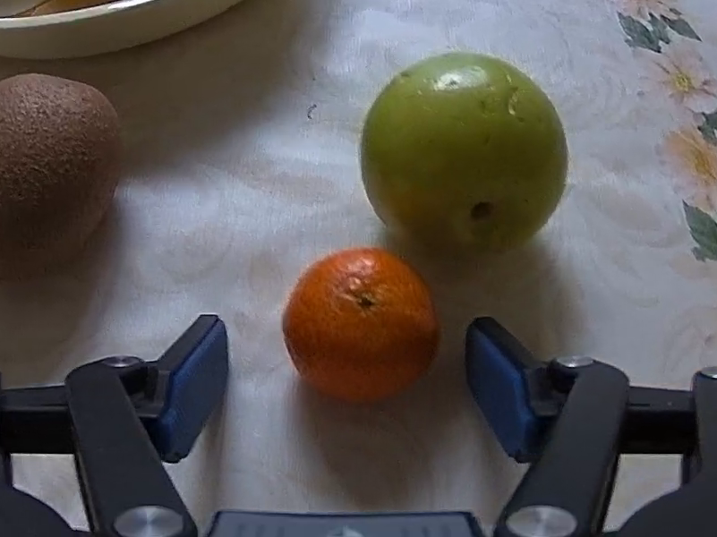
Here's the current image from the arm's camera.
straight-line distance the green apple seen at 465,141 to the smaller mandarin seen at 360,319 - 5 centimeters
required jaw opening for the smaller mandarin seen at 360,319 - 3 centimeters
estimated width of the green apple seen at 465,141 - 5 centimeters
